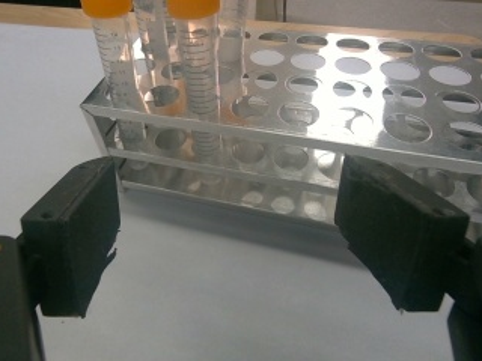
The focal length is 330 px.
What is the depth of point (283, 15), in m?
1.476
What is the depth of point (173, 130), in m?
0.174
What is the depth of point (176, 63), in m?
0.188
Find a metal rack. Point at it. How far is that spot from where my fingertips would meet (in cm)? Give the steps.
Where the fingertips would meet: pixel (230, 199), depth ≈ 11.2 cm
Metal rack: pixel (410, 103), depth ≈ 15.5 cm
Forward = object depth - fingertip depth = 15.5 - 11.2 = 4.3 cm
Right of the fingertips ≈ 8.9 cm
Down from the fingertips ≈ -4.3 cm
Straight-line distance = √(forward² + right² + down²) = √(4.3² + 8.9² + (-4.3)²) = 10.8 cm
